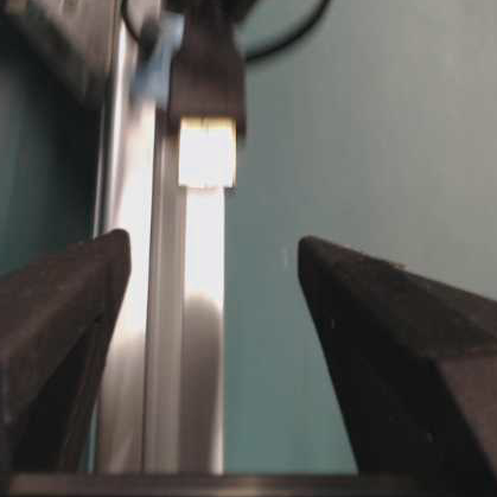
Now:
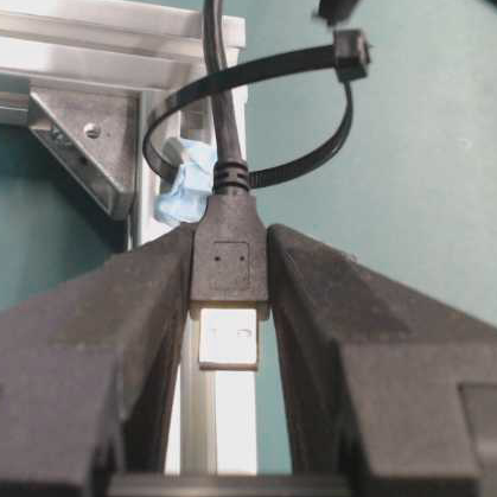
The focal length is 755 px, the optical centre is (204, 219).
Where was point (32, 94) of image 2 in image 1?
out of view
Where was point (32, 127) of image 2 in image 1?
[6, 5]
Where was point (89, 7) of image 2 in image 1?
out of view
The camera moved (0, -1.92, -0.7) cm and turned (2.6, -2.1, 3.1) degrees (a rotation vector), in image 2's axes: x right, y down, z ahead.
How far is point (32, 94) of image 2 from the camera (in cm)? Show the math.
In image 1: out of view, so can't triangulate
Estimated depth ≈ 20.2 cm
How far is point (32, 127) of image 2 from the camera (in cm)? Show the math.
In image 1: (6, 5)
Lens distortion: small
Without the rotation = (6, 5) rotated by (-2.6, 2.1, -3.1) degrees = (27, 53)
Parallax in y = 53 - 127 = -74 px
Pixels from centre = 53 - 219 = -166 px
Depth = (focal length · move down - pixels from centre · move ahead) / parallax = (755 · (-1.92) - (-166) · (-0.7)) / (-74) = (-1449.6 - 116.2) / (-74) = -1565.8 / (-74) = 21.2 cm
